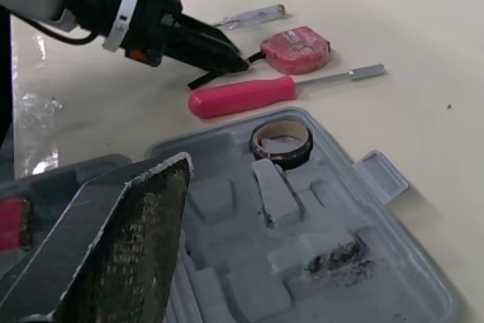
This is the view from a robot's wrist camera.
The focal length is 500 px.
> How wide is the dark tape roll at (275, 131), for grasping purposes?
Approximately 42 millimetres
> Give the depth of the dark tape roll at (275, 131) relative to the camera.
Approximately 362 millimetres
